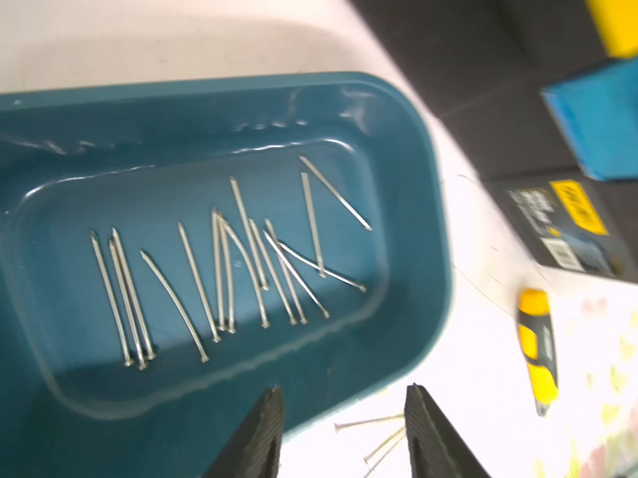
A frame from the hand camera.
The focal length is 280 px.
What distance lies between the nail at (203, 355) and the tips of the gripper? No need to be exact. Tell me briefly.
Approximately 126 mm.
